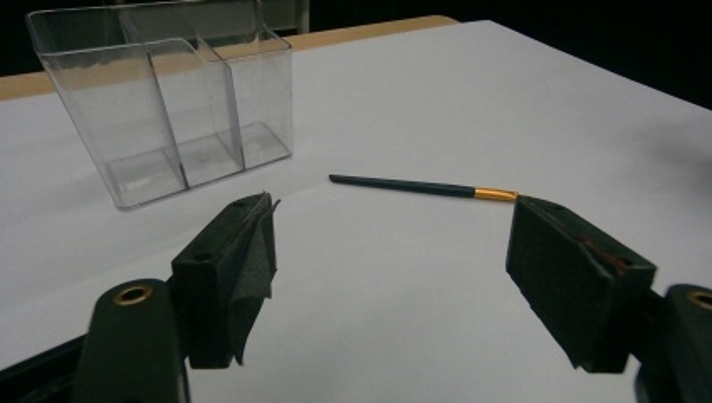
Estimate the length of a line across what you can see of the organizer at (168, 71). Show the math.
Actual size ≈ 12.8 cm
Edges: (69, 114), (287, 44)
Apparent size = sqrt((287 - 69)^2 + (114 - 44)^2) = 229 px
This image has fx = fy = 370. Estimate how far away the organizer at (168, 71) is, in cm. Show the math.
Depth = focal length * actual size / apparent size = 370 * 12.8 / 229 = 20.7 cm
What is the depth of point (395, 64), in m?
0.44
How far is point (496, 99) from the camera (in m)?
0.40
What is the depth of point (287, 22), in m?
1.74
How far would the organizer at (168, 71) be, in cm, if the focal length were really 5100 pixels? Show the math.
Depth = focal length * actual size / apparent size = 5100 * 12.8 / 229 = 285.1 cm
